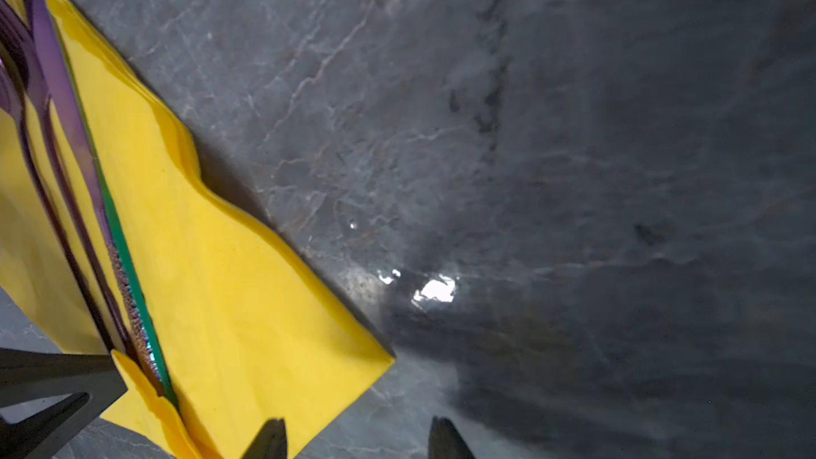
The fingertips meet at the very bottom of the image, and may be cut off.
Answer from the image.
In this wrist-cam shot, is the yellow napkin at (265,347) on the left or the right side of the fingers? left
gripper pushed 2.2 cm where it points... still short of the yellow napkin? yes
